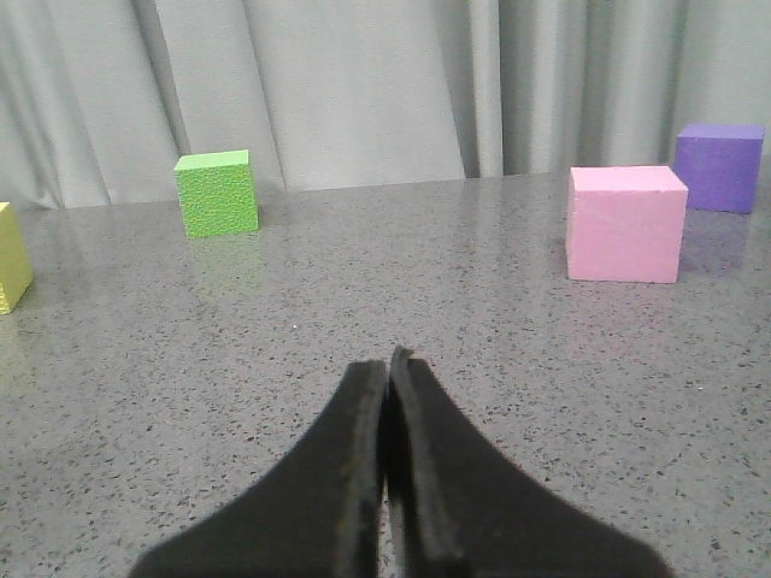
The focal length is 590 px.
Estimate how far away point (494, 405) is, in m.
0.262
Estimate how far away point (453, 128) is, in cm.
62.4
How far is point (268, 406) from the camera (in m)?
0.272
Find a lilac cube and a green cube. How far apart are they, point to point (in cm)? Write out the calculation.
Lilac cube: at (718, 155), depth ≈ 46.9 cm
Green cube: at (215, 183), depth ≈ 49.3 cm
Offset across the image ≈ 40.5 cm
Depth offset = 49.3 - 46.9 = 2.4 cm
Total distance = sqrt(offset across the image^2 + depth offset^2) = sqrt(40.5^2 + 2.4^2) = 40.6 cm
